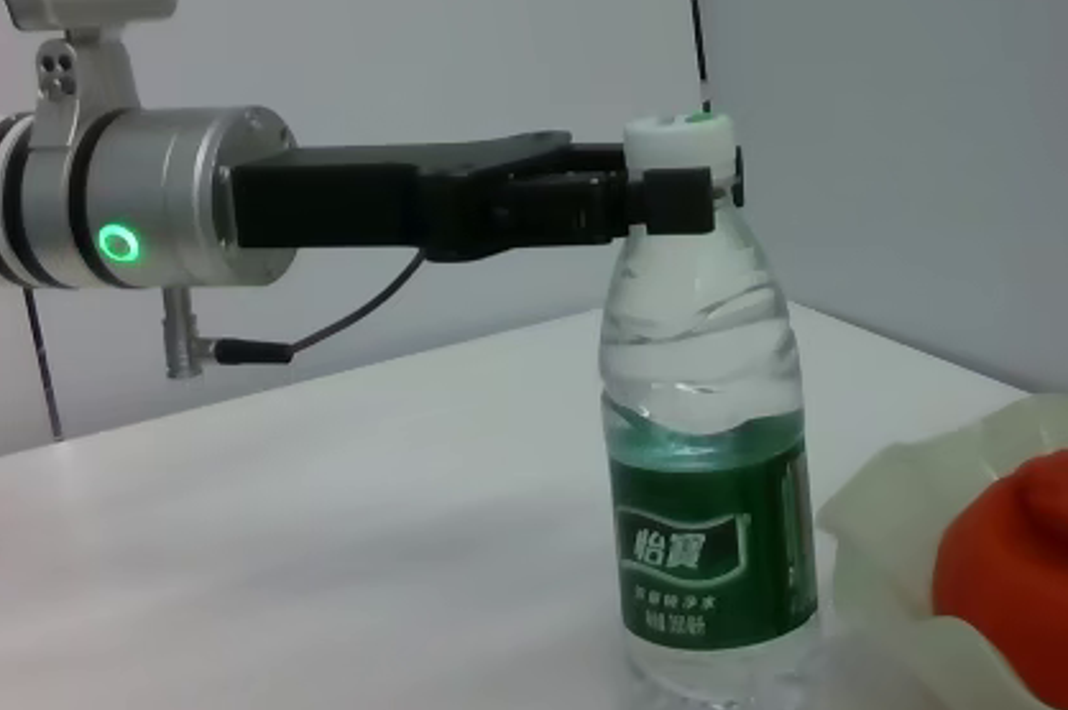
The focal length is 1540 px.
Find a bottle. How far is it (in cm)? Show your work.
Position in the image: (698, 353)
Edge pixels: (608, 452), (802, 436)
Span in the image = √((802 − 608)² + (452 − 436)²) = 195 px
Actual span ≈ 5.5 cm
Distance from the camera = focal length × actual span ÷ span in the image = 1540 × 5.5 ÷ 195 = 43.4 cm
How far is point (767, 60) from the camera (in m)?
0.906
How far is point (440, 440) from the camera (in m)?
0.765
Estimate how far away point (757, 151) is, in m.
0.935
